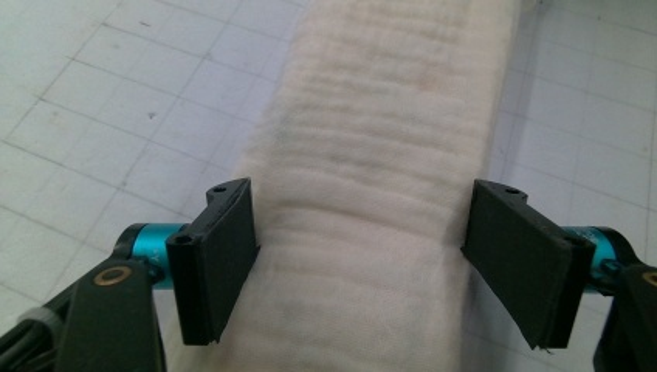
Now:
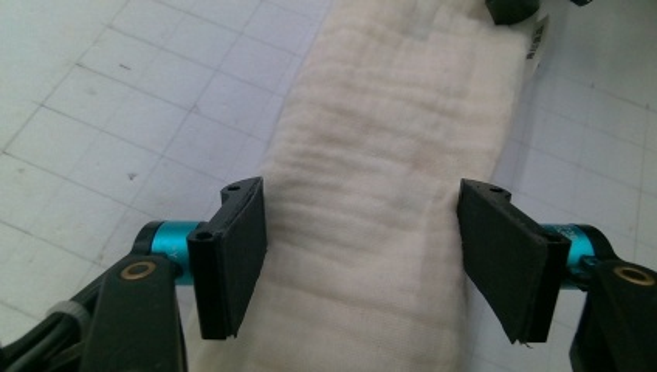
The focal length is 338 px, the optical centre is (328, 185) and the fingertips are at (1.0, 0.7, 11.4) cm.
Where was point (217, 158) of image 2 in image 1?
[228, 97]
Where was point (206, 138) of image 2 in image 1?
[219, 80]
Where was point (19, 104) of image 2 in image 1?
[53, 59]
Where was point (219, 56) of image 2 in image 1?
[229, 11]
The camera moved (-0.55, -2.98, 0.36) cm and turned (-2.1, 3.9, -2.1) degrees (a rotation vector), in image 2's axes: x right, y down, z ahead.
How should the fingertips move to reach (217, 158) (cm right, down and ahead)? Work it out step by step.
In image 1: (228, 97)
Lens distortion: small
Corrected for the turn = (228, 97) rotated by (2.1, -3.9, 2.1) degrees = (205, 77)
Parallax in y = 77 − 158 = -81 px
Pixels from centre = 77 − 185 = -108 px
Depth = (focal length × move down − pixels from centre × move ahead) / parallax = (338 × (-2.98) − (-108) × 0.36) / (-81) = (-1007.24 − (-38.88)) / (-81) = -968.36 / (-81) = 12.0 cm
Right of the camera = (x − centre x) × depth / focal length = (217 − 328) × 12.0 / 338 = -3.9 cm
Down from the camera = (y − centre y) × depth / focal length = (158 − 185) × 12.0 / 338 = -1.0 cm
Offset = (right, down, depth) − fingertips = (-3.9, -1.0, 12.0) − (1.0, 0.7, 11.4) = (-4.9, -1.7, 0.6) cm
Between the fingers? maybe
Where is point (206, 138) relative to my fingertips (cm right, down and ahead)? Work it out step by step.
In image 1: (219, 80)
Lens distortion: small
Corrected for the turn = (219, 80) rotated by (2.1, -3.9, 2.1) degrees = (196, 59)
Parallax in y = 59 − 138 = -79 px
Pixels from centre = 59 − 185 = -126 px
Depth = (focal length × move down − pixels from centre × move ahead) / parallax = (338 × (-2.98) − (-126) × 0.36) / (-79) = (-1007.24 − (-45.36)) / (-79) = -961.88 / (-79) = 12.2 cm
Right of the camera = (x − centre x) × depth / focal length = (206 − 328) × 12.2 / 338 = -4.4 cm
Down from the camera = (y − centre y) × depth / focal length = (138 − 185) × 12.2 / 338 = -1.7 cm
Offset = (right, down, depth) − fingertips = (-4.4, -1.7, 12.2) − (1.0, 0.7, 11.4) = (-5.4, -2.4, 0.8) cm
Between the fingers? no
